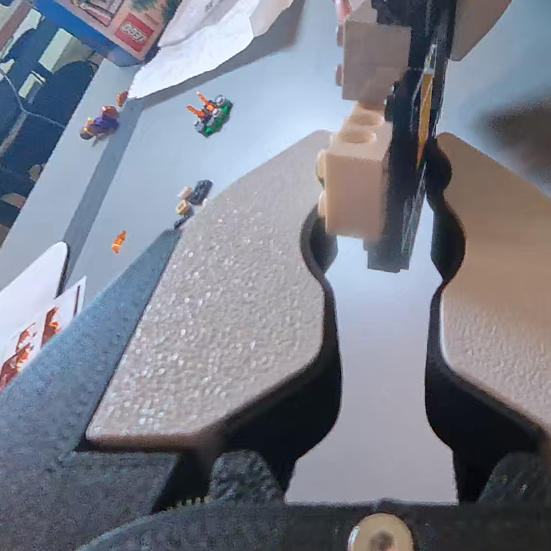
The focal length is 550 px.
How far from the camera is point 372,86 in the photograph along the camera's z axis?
0.323ft

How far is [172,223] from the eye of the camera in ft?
1.246

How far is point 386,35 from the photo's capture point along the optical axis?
95 mm

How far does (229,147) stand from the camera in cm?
36.8

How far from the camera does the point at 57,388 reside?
0.257 feet

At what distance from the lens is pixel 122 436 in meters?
0.072

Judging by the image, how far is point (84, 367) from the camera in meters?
0.080
